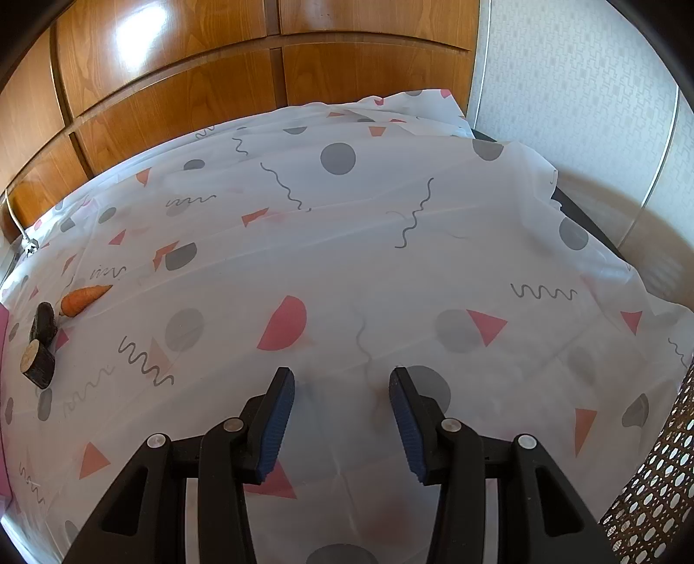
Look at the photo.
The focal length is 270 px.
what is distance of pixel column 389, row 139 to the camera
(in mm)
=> 197 millimeters.
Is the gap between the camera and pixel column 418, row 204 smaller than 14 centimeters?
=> No.
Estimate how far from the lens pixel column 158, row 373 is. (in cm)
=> 12.7 centimeters.
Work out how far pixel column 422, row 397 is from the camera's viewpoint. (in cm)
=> 9.4 centimeters.
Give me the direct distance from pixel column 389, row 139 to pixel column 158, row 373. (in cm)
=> 24.6 centimeters.
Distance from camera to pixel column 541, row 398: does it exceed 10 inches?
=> No.
